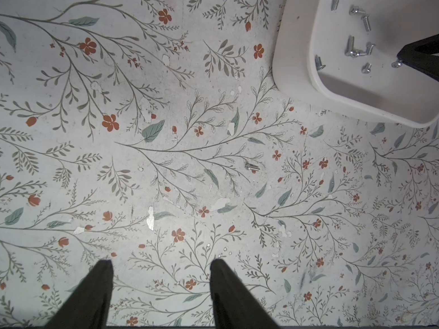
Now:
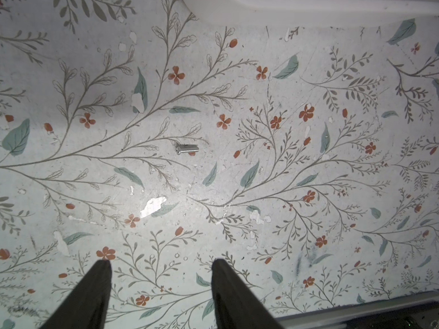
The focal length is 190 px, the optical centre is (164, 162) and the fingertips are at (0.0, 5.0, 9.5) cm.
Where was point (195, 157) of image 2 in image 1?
[255, 174]
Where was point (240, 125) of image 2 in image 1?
[285, 160]
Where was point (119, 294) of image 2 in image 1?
[176, 274]
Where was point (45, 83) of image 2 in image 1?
[182, 100]
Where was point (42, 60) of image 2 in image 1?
[186, 87]
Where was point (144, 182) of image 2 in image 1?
[219, 184]
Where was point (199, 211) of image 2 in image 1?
[248, 216]
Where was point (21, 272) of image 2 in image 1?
[113, 235]
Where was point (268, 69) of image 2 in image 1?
[307, 129]
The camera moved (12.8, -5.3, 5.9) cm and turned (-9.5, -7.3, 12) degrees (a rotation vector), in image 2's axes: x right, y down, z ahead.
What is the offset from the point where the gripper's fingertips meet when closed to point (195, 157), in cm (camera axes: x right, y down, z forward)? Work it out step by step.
In image 1: (255, 174)
Lens distortion: small
With the camera's turn undone = (255, 174) rotated by (9.5, 7.3, -12) degrees = (285, 119)
Shift in x = 285 - 195 = 90 px
Pixels from centre = 285 - 164 = 121 px
Depth = (focal length * move right - pixels from centre * move ahead) / shift = (190 * 12.8 - 121 * 5.9) / 90 = (2432 - 713.9) / 90 = 1718.1 / 90 = 19.1 cm
Right of the camera = (x - centre x) * depth / focal length = (195 - 164) * 19.1 / 190 = 3.1 cm
Down from the camera = (y - centre y) * depth / focal length = (157 - 162) * 19.1 / 190 = -0.5 cm
Offset = (right, down, depth) - fingertips = (3.1, -0.5, 19.1) - (0.0, 5.0, 9.5) = (3.1, -5.5, 9.6) cm
Between the fingers? no
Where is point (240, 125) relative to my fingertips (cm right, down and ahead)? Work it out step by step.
In image 1: (285, 160)
Lens distortion: small
With the camera's turn undone = (285, 160) rotated by (9.5, 7.3, -12) degrees = (319, 95)
Shift in x = 319 - 240 = 79 px
Pixels from centre = 319 - 164 = 155 px
Depth = (focal length * move right - pixels from centre * move ahead) / shift = (190 * 12.8 - 155 * 5.9) / 79 = (2432 - 914.5) / 79 = 1517.5 / 79 = 19.2 cm
Right of the camera: about 7.7 cm
Down from the camera: about -3.5 cm
Offset = (right, down, depth) - fingertips = (7.7, -3.5, 19.2) - (0.0, 5.0, 9.5) = (7.7, -8.5, 9.7) cm
Between the fingers? no
